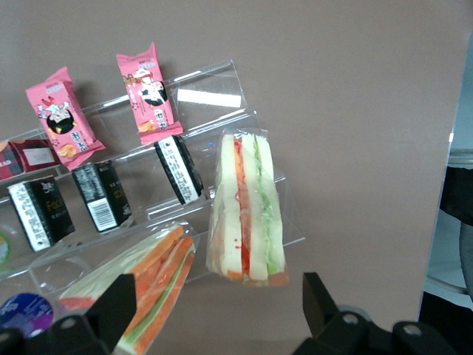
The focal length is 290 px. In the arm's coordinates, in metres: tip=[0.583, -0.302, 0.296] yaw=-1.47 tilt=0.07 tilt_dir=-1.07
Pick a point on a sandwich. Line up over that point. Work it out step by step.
Sandwich: pixel (247, 211)
Going straight down, the gripper lands at: (221, 242)
Error right in the picture ≈ 0.021 m
Error up in the picture ≈ 0.018 m
Picture right, in the arm's axes = (cos(yaw), sin(yaw)) = (cos(-1.47), sin(-1.47)) = (0.101, -0.995)
Picture up, in the arm's axes = (-sin(yaw), cos(yaw)) = (0.995, 0.101)
Move = error right × picture right + error up × picture up = 0.021 × (0.101, -0.995) + 0.018 × (0.995, 0.101) = (0.020, -0.019) m
Target = tip + move = (0.583, -0.302) + (0.020, -0.019) = (0.603, -0.321) m
Length of the move = √(0.020² + (-0.019)²) = 0.028 m
Lined up before moving (within 0.02 m)? 0.028 ≥ 0.02, so no
